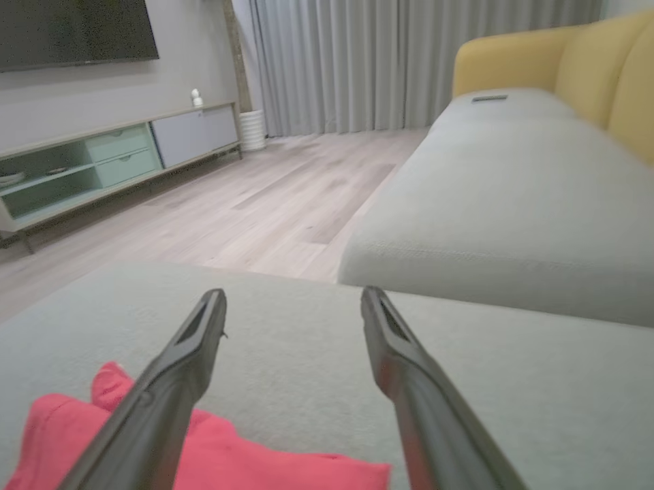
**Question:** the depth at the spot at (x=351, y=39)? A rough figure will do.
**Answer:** The distance from the camera to the spot at (x=351, y=39) is 135 inches.

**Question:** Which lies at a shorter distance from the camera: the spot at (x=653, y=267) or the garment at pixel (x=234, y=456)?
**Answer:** Out of the spot at (x=653, y=267) and the garment at pixel (x=234, y=456), closest to the camera is the garment at pixel (x=234, y=456).

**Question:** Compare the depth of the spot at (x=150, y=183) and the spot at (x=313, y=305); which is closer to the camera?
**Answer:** Out of the spot at (x=150, y=183) and the spot at (x=313, y=305), closest to the camera is the spot at (x=313, y=305).

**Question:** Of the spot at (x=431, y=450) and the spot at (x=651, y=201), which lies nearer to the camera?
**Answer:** Looking at the spot at (x=431, y=450) and the spot at (x=651, y=201), what sits nearer the lens is the spot at (x=431, y=450).

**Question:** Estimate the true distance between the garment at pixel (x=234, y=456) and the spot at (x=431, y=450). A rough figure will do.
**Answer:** The distance of the garment at pixel (x=234, y=456) from the spot at (x=431, y=450) is about 6 inches.

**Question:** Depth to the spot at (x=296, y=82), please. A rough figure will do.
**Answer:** The spot at (x=296, y=82) is at a depth of 149 inches.

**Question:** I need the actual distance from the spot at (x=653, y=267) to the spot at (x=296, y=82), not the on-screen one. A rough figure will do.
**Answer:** distance from the spot at (x=653, y=267) to the spot at (x=296, y=82) is roughly 153 inches

